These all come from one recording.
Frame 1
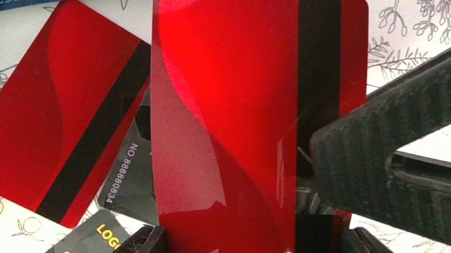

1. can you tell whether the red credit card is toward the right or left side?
Left
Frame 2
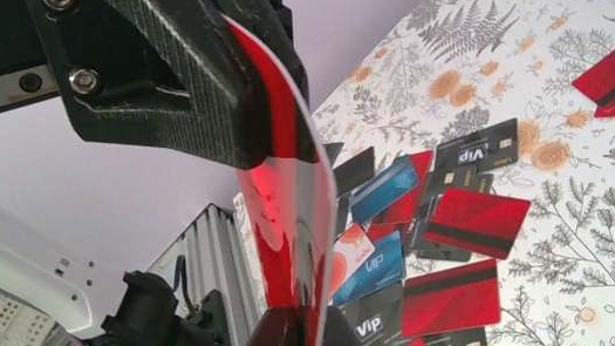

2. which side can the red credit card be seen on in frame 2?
Right
